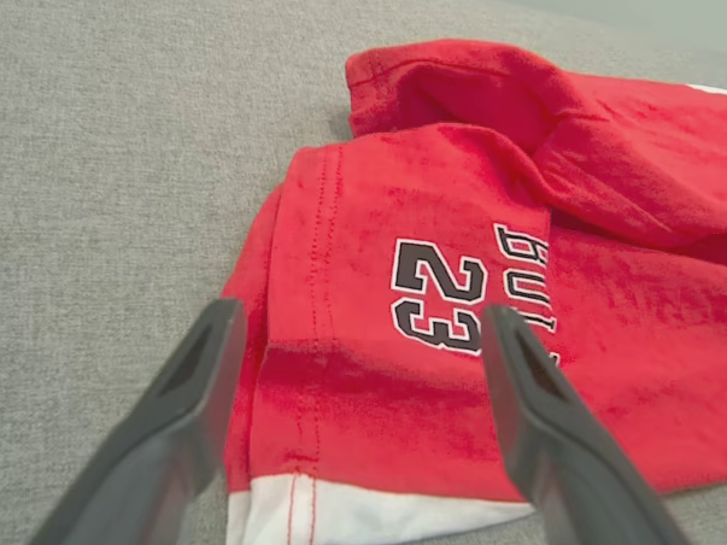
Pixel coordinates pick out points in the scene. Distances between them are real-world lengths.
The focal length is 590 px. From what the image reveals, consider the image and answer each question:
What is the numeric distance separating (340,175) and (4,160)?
0.110 m

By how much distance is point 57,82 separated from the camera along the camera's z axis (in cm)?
21.7

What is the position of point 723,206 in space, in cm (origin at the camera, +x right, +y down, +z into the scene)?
(12.7, -2.3, 20.9)

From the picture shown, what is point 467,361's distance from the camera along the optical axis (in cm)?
17.6

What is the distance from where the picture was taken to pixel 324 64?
281mm

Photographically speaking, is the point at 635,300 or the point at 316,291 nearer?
the point at 316,291

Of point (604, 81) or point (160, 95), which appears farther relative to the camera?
point (604, 81)

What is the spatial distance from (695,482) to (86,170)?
8.76 inches

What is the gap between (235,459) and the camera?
14.8 centimetres

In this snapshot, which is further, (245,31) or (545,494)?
(245,31)

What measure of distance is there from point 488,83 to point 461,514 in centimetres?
14.5

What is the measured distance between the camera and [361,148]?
205mm

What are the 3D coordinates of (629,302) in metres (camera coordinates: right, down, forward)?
(0.096, 0.011, 0.215)

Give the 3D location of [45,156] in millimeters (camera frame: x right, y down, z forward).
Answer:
(-107, -39, 193)

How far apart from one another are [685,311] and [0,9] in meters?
0.296

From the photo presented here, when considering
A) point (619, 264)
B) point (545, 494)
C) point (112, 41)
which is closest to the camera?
point (545, 494)

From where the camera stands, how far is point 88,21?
24.8 cm

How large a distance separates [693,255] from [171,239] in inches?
7.29

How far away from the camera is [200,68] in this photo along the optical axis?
249 mm

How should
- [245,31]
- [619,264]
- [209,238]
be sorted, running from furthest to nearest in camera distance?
[245,31] → [619,264] → [209,238]

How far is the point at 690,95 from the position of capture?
28.8 centimetres

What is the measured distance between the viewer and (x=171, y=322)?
170mm

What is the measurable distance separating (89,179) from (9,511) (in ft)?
0.353
